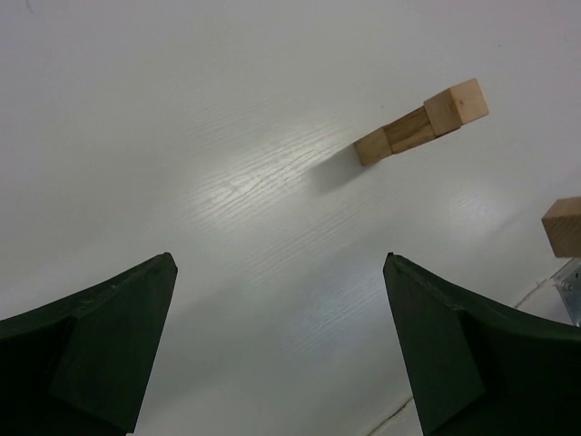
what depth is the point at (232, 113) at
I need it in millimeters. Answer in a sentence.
Measured from the camera, the point at (232, 113) is 356 mm away.
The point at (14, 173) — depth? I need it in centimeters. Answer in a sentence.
From where the picture was taken, the point at (14, 173) is about 29.2 cm away.
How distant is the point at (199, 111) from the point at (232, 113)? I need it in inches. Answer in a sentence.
The segment joining the point at (232, 113) and the point at (199, 111) has a length of 1.3 in.
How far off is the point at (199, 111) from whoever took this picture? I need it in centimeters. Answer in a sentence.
The distance from the camera to the point at (199, 111) is 34.6 cm.
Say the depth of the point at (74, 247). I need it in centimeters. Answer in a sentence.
Seen from the camera, the point at (74, 247) lies at a depth of 30.3 cm.
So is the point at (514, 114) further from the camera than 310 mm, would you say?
Yes.
